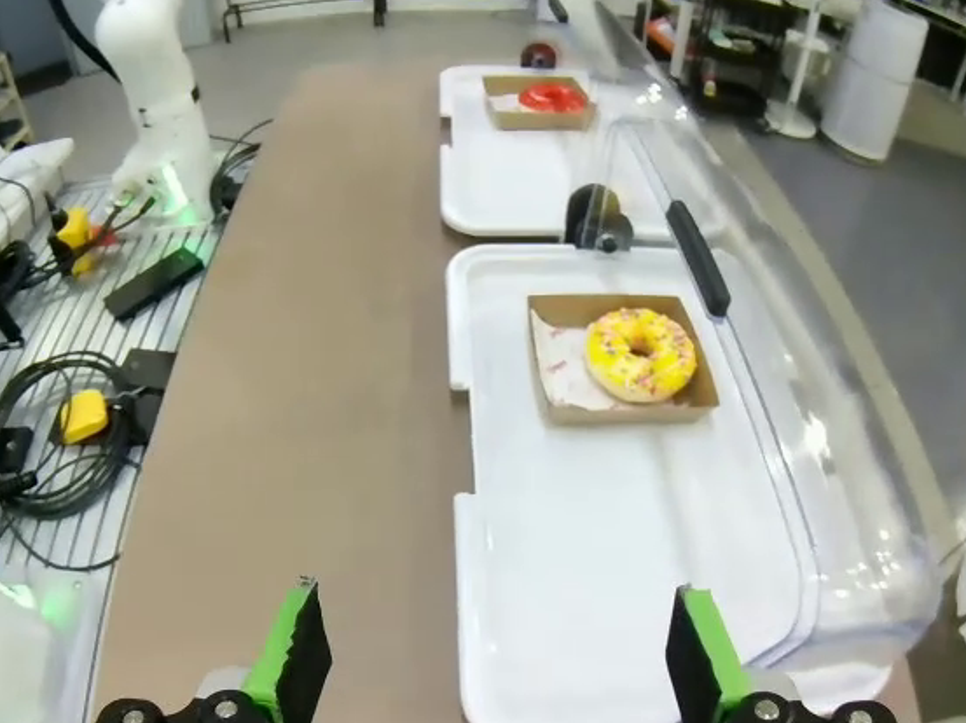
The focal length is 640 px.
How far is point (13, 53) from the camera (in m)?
3.020
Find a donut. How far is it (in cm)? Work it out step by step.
Pixel: (641, 358)
Endpoints: (586, 356), (694, 356)
Span in the image = 694 - 586 = 108 px
Real span ~ 9.1 cm
Depth = focal length * real span / span in the image = 640 * 9.1 / 108 = 53.9 cm
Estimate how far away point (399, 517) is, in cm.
45.5
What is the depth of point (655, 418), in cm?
48.5
